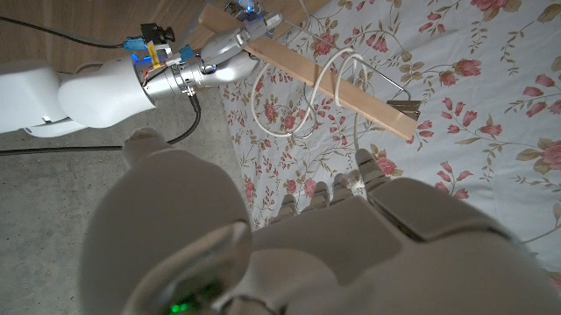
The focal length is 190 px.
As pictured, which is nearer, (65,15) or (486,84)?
(486,84)

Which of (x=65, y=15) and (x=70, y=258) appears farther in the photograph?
(x=70, y=258)

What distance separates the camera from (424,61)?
420mm

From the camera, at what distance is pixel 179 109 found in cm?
91.5

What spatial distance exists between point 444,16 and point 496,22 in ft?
0.26

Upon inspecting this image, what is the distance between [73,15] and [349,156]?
0.73 m

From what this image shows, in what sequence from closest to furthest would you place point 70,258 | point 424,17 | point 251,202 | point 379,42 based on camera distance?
point 424,17 → point 379,42 → point 70,258 → point 251,202

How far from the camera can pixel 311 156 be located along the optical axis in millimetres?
661

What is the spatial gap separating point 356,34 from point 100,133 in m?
0.90

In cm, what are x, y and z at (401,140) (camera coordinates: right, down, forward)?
(30.1, -4.8, 46.7)

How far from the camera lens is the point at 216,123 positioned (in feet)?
3.30

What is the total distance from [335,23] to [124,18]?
533 millimetres

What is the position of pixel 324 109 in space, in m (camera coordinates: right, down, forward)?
(0.150, -0.150, 0.602)

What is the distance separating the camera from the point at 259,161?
85.7 cm

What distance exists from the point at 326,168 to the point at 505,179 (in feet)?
1.22

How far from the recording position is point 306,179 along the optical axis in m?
0.69

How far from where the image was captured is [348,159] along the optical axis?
1.861 ft

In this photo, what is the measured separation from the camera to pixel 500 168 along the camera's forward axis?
14.19 inches

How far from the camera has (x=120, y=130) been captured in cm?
75.0

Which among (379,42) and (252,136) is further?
(252,136)

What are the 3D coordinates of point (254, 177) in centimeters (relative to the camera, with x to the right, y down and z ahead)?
(-9.8, 6.2, 89.5)

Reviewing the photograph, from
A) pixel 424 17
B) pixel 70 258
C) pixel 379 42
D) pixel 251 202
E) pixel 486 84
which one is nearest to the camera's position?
pixel 486 84

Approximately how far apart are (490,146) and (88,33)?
924 mm
